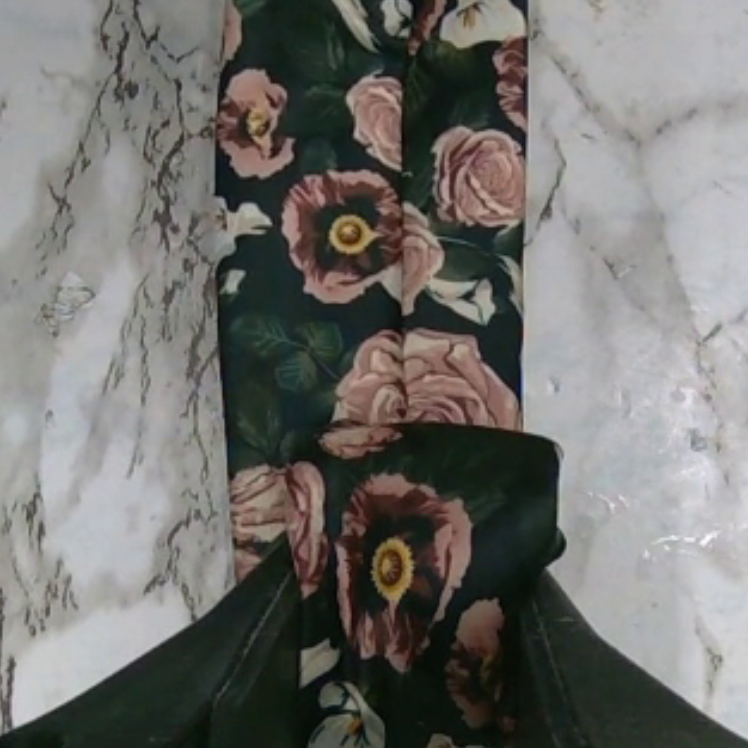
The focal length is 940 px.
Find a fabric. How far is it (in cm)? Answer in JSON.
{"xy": [374, 27], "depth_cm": 16.3}
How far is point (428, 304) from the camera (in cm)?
16.5
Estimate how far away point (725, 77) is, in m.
0.184
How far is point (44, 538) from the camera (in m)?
0.158
